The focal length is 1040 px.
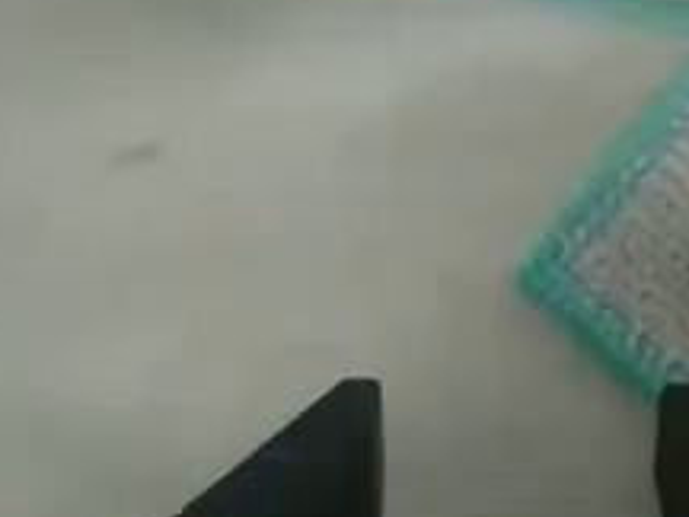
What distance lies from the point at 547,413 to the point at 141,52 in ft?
0.260

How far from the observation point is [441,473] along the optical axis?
120mm

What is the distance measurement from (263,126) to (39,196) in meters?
0.032

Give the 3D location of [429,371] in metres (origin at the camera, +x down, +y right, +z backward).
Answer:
(0.014, 0.011, -0.126)

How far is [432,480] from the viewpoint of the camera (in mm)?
120

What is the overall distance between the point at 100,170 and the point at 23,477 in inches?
1.68

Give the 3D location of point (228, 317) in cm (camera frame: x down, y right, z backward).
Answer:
(0.8, -1.4, -13.4)

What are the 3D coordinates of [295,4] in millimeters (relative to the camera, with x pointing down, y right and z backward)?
(-38, -7, -155)

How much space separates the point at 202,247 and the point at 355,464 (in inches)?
2.28

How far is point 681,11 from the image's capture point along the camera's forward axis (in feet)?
0.462

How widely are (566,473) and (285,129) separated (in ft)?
0.200

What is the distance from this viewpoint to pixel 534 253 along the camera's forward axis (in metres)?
0.128

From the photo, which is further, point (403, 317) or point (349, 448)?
point (403, 317)

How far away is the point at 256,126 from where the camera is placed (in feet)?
0.480

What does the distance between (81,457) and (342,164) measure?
0.165ft

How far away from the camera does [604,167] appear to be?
12.9 centimetres

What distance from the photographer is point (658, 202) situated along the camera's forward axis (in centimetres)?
12.2

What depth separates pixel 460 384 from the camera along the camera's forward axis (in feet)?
0.407

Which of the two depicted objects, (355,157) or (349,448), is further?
(355,157)

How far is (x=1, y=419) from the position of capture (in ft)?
0.441
